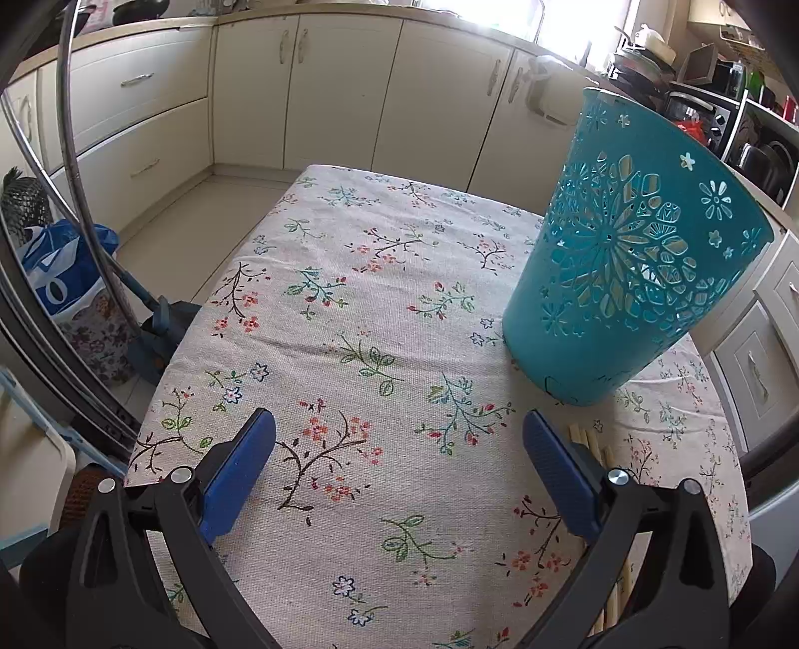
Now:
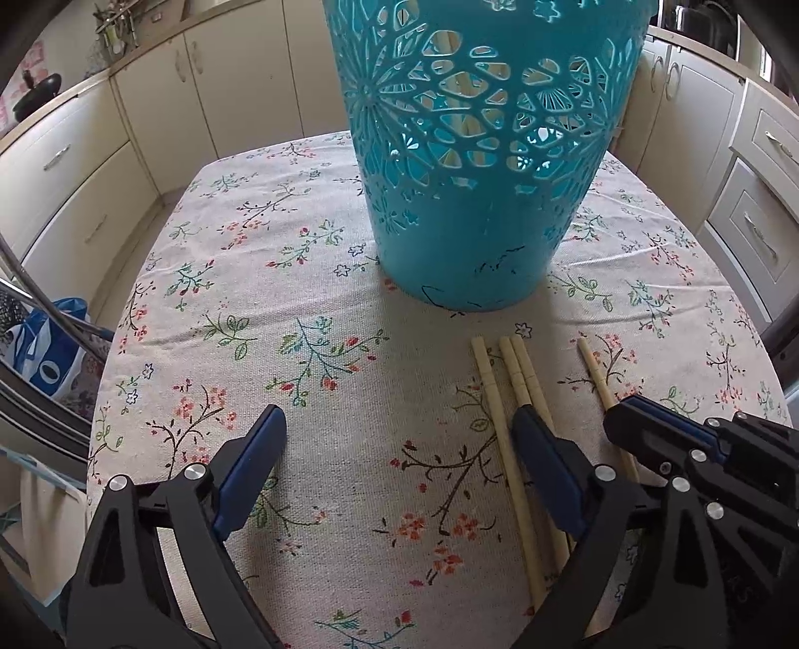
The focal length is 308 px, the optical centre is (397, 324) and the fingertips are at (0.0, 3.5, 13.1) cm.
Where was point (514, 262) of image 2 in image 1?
[618, 379]
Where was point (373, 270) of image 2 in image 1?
[501, 347]
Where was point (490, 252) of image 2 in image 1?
[612, 370]
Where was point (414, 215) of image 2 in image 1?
[581, 329]
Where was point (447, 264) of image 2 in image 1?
[579, 368]
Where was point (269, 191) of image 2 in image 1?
[396, 227]
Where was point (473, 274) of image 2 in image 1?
[591, 380]
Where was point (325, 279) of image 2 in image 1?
[463, 342]
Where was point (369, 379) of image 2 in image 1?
[502, 442]
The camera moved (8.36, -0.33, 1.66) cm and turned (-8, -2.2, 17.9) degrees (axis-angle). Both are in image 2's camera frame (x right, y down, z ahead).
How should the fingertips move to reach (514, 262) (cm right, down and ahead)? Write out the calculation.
In image 1: (618, 379)
Lens distortion: too large to triangulate
Depth ≈ 11.9 cm
Right of the camera ≈ 4.8 cm
Down from the camera ≈ -2.6 cm
Offset = (right, down, depth) - fingertips = (4.8, -2.6, 11.9) - (0.0, 3.5, 13.1) = (4.8, -6.1, -1.2) cm
Is that point where the fingertips would close? no
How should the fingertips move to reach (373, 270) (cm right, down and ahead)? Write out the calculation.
In image 1: (501, 347)
Lens distortion: small
With the camera's turn undone = (501, 347) rotated by (8, 2.2, -17.9) degrees = (510, 269)
Disparity in x = 510 - 373 = 137 px
Pixels from centre = 510 - 397 = 113 px
Depth = (focal length × move right - pixels from centre × move ahead) / disparity = (308 × 8.36 - 113 × 1.66) / 137 = (2574.88 - 187.58) / 137 = 2387.3 / 137 = 17.4 cm
Right of the camera = (x - centre x) × depth / focal length = (373 - 397) × 17.4 / 308 = -1.4 cm
Down from the camera = (y - centre y) × depth / focal length = (270 - 324) × 17.4 / 308 = -3.1 cm
Offset = (right, down, depth) - fingertips = (-1.4, -3.1, 17.4) - (0.0, 3.5, 13.1) = (-1.4, -6.6, 4.3) cm
Is that point where the fingertips would close? no
